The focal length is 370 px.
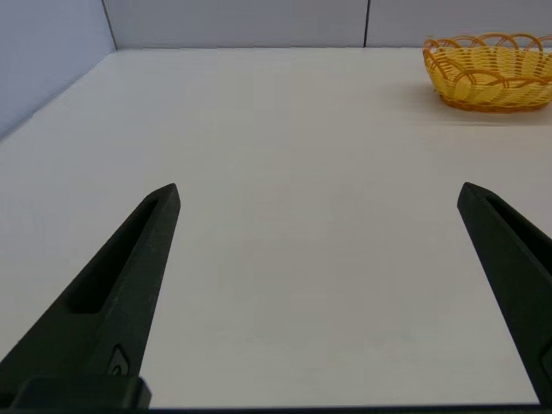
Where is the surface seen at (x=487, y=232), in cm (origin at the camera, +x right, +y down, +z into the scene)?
(5.9, 0.7, 10.0)

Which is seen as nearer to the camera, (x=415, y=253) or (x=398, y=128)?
(x=415, y=253)

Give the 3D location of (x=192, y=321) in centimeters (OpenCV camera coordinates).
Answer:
(-4.8, 6.6, 21.5)

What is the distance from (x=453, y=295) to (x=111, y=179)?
0.28 m

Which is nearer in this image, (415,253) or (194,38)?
(415,253)

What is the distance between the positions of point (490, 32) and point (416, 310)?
54.1 cm

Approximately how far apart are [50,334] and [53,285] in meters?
0.20

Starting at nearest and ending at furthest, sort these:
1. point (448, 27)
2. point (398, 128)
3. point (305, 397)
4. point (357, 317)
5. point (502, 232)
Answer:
point (502, 232) → point (305, 397) → point (357, 317) → point (398, 128) → point (448, 27)

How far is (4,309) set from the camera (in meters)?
0.23

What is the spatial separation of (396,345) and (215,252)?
129mm

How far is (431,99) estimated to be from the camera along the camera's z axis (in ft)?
1.42

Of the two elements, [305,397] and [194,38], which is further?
[194,38]

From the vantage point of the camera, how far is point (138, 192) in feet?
1.03

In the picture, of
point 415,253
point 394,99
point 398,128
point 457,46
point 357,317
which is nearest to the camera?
point 357,317

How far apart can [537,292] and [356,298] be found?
14.8 cm

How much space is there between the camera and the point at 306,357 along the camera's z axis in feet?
0.64

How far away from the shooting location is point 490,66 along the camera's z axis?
449mm

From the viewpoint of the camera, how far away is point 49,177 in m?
0.34

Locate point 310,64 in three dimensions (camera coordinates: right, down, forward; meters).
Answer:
(0.050, -0.206, 0.535)

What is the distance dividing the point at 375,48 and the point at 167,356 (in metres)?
0.55

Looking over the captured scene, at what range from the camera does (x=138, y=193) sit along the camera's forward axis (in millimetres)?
312

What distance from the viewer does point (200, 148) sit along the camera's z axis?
1.194 feet

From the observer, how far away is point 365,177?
1.036 feet
